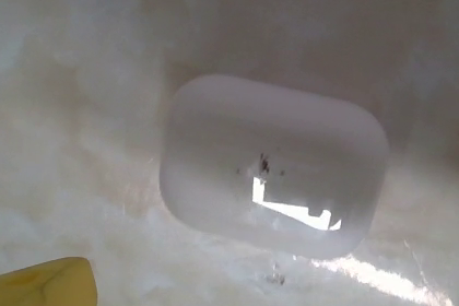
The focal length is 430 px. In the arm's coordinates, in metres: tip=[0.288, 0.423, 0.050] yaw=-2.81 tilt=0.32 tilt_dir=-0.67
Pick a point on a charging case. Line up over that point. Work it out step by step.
Charging case: at (272, 166)
Where the gripper would land: (304, 234)
Gap right in the image ≈ -0.007 m
Gap up in the image ≈ 0.019 m
Image right, in the arm's axes = (cos(yaw), sin(yaw)) = (cos(-2.81), sin(-2.81)) = (-0.946, -0.326)
Image up, in the arm's axes = (-sin(yaw), cos(yaw)) = (0.326, -0.946)
Move = gap right · image right + gap up · image up = -0.007 · (-0.946, -0.326) + 0.019 · (0.326, -0.946) = (0.013, -0.016) m
Goal = tip + move = (0.288, 0.423) + (0.013, -0.016) = (0.301, 0.407) m
Length of the move = √(0.013² + (-0.016)²) = 0.021 m
Lined up already (within 0.02 m)? 0.021 ≥ 0.02, so no
